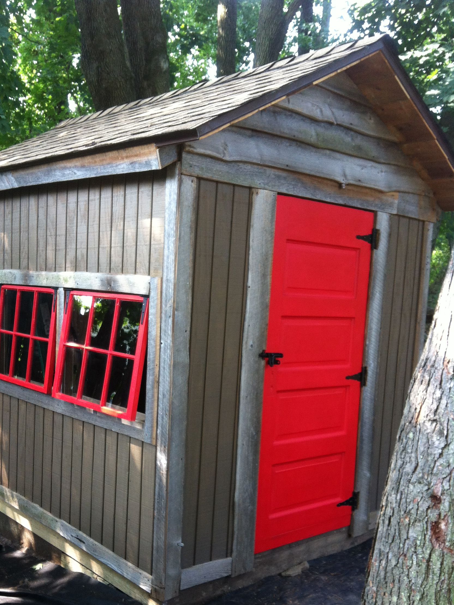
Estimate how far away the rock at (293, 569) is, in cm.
424.6
